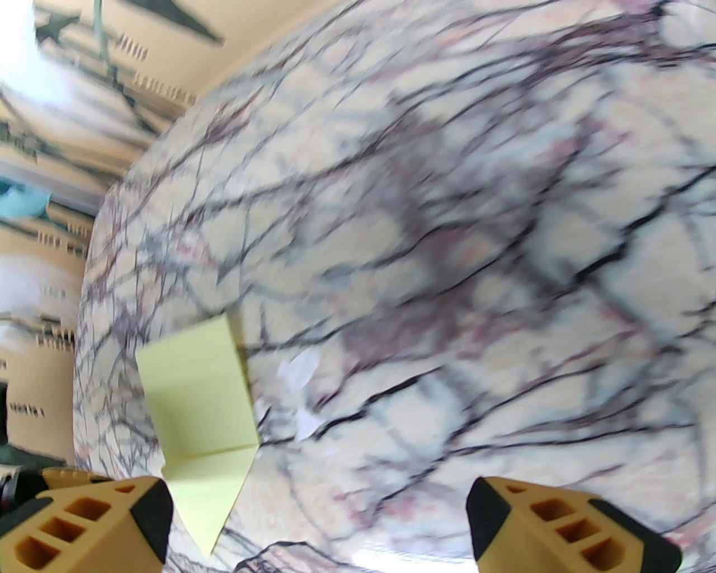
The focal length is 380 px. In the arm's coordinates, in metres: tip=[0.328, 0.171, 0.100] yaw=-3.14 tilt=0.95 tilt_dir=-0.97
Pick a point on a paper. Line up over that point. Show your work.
Paper: at (192, 375)
Spot straight below the gripper: (456, 430)
Error right in the picture ≈ -0.221 m
Error up in the picture ≈ 0.033 m
Picture right, in the arm's axes = (cos(yaw), sin(yaw)) = (cos(-3.14), sin(-3.14)) = (-1.000, -0.002)
Picture up, in the arm's axes = (-sin(yaw), cos(yaw)) = (0.002, -1.000)
Move = error right * picture right + error up * picture up = -0.221 * (-1.000, -0.002) + 0.033 * (0.002, -1.000) = (0.221, -0.033) m
Goal = tip + move = (0.328, 0.171) + (0.221, -0.033) = (0.549, 0.138) m
Distance to move = sqrt(0.221^2 + (-0.033)^2) = 0.223 m
Lined up before moving (within 0.02 m)? 0.223 >= 0.02, so no
